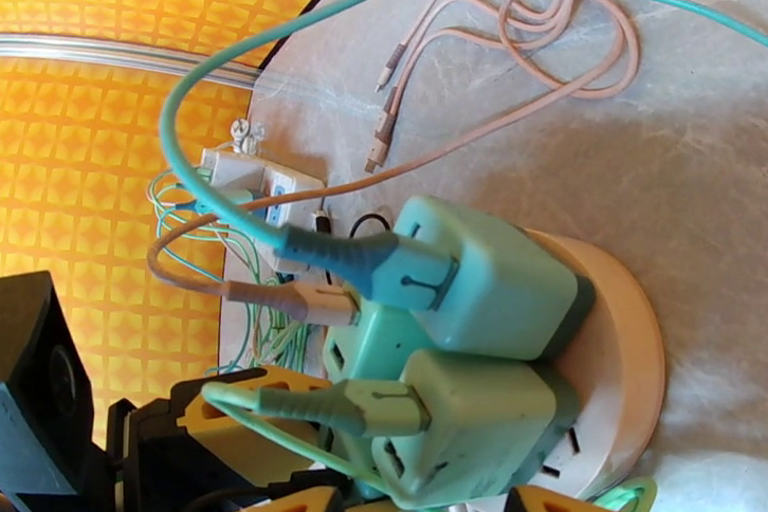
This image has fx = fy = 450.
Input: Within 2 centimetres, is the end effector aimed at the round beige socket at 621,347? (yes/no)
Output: no
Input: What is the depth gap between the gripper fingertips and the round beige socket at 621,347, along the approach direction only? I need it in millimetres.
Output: 30 millimetres
